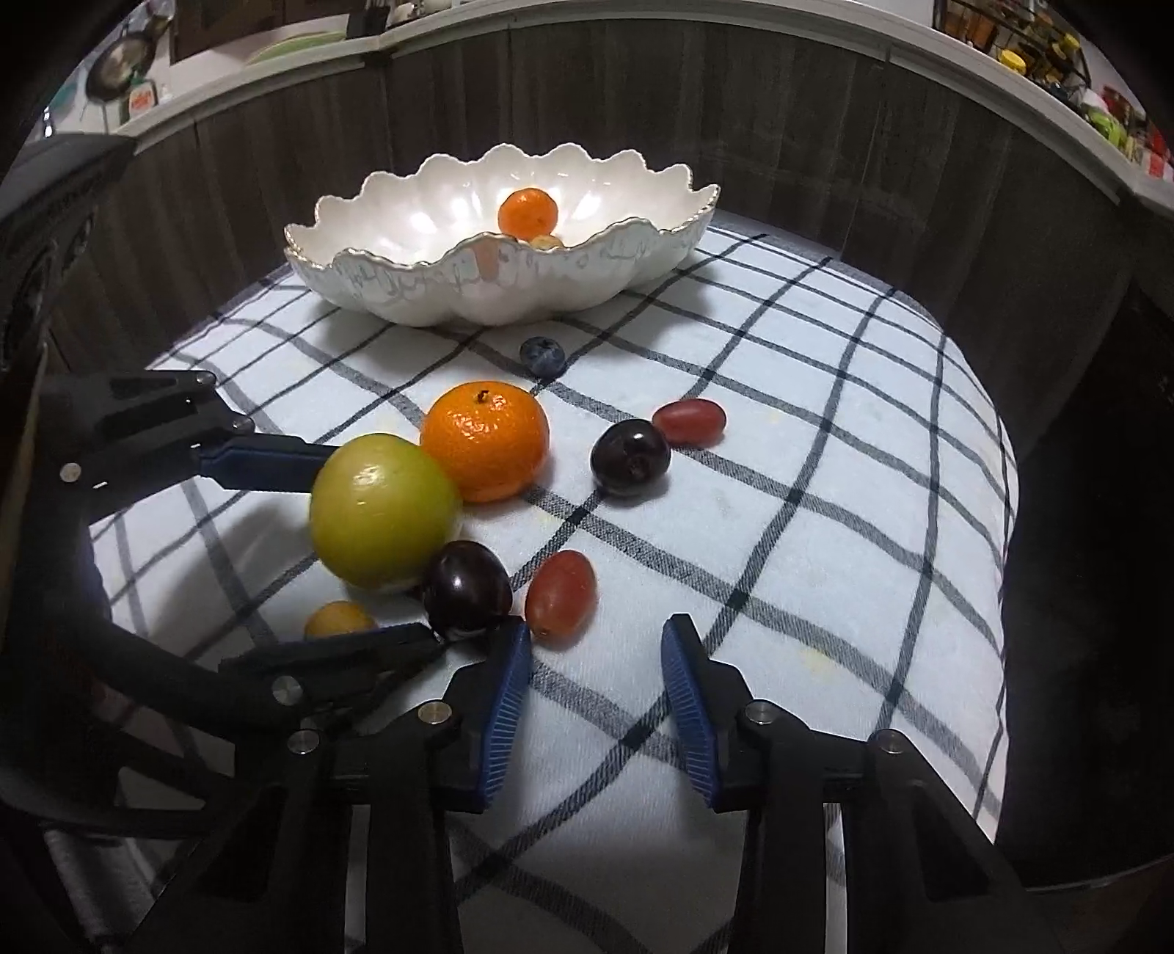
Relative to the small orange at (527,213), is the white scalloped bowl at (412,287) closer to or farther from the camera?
closer
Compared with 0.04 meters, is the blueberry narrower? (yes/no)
yes
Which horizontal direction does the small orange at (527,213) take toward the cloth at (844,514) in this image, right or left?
right
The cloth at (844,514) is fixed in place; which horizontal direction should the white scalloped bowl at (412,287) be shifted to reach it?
right
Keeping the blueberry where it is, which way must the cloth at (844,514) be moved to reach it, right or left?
left
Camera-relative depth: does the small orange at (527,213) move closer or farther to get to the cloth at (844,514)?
closer
